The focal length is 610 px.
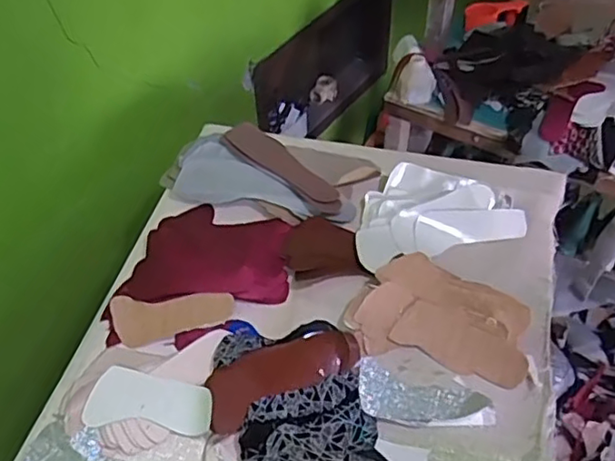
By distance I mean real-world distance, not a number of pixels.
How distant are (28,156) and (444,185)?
0.702 m

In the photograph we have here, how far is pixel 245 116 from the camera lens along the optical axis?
1.495 m

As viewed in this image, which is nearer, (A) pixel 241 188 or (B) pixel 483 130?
(A) pixel 241 188

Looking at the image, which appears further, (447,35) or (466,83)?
(447,35)

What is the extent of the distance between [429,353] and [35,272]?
80.3cm

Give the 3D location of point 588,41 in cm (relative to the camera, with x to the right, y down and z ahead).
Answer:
(61.5, -41.6, 135.6)

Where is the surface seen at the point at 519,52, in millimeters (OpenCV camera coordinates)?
(436, -368, 1267)

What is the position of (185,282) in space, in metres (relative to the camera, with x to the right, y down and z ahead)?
(-0.175, 0.075, 0.864)

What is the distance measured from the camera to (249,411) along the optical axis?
0.715 meters

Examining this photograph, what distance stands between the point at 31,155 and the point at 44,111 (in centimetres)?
8.6

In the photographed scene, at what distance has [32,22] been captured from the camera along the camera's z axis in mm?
901

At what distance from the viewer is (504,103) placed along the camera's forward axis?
128.5cm

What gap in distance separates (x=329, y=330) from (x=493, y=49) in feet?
2.620

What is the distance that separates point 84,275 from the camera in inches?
50.82

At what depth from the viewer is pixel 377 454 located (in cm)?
70.4

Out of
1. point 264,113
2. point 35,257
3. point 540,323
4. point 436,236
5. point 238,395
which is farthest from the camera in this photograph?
point 264,113

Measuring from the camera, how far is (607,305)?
170.3 centimetres

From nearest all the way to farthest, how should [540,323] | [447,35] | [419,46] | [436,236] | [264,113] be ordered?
[540,323]
[436,236]
[419,46]
[447,35]
[264,113]

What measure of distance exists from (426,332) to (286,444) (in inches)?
9.22

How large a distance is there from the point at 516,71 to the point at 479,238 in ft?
1.730

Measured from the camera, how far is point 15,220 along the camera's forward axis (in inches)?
42.65

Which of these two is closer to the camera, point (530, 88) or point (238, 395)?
point (238, 395)

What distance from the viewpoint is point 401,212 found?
0.896 m
